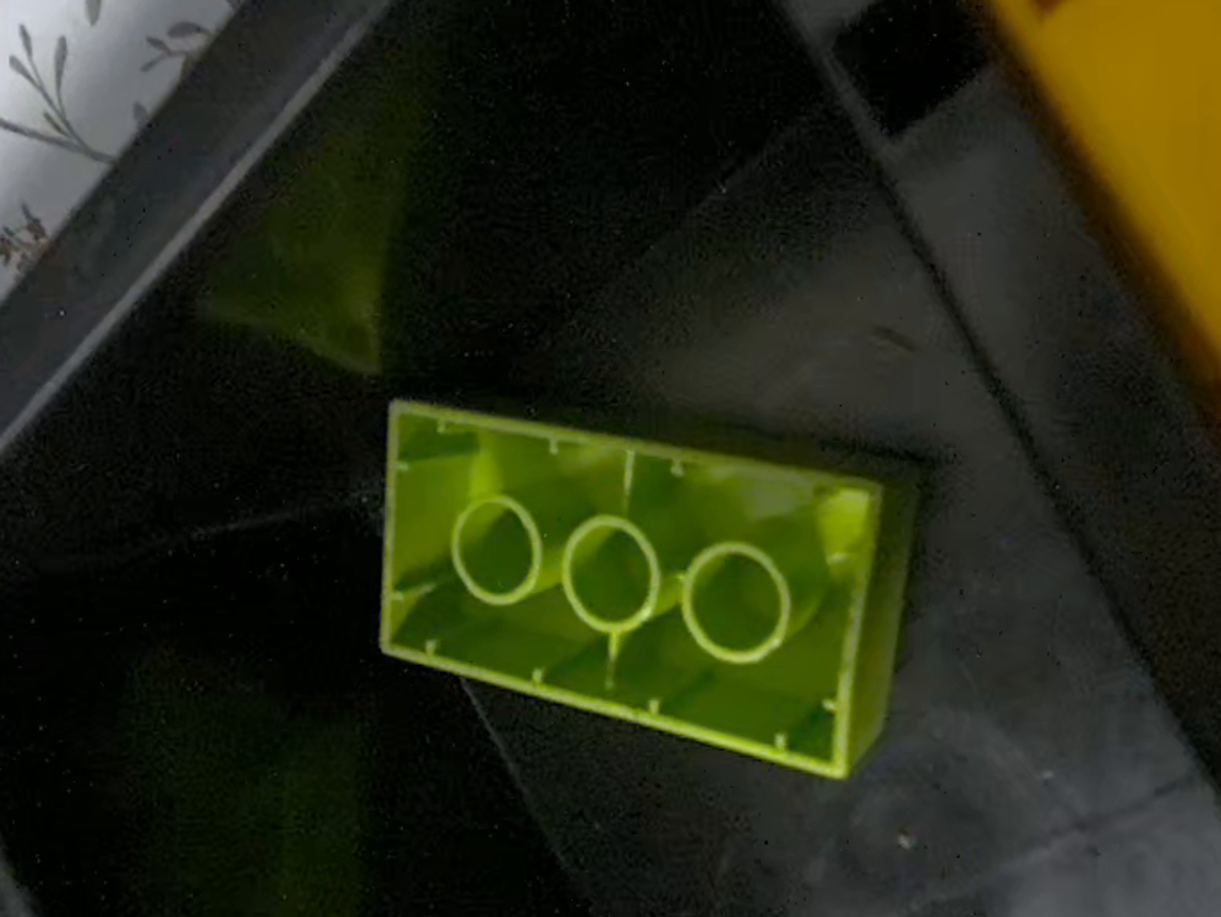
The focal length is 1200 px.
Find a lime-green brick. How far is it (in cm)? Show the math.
Location: (666, 588)
Opposite edges: (385, 550), (896, 633)
Size in the image = √((896 - 385)² + (633 - 550)²) = 518 px
Actual size ≈ 6.6 cm
Distance = focal length × actual size / size in the image = 1200 × 6.6 / 518 = 15.3 cm
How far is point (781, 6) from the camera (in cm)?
7.1
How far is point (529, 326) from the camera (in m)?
0.159
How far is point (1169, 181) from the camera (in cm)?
6.3
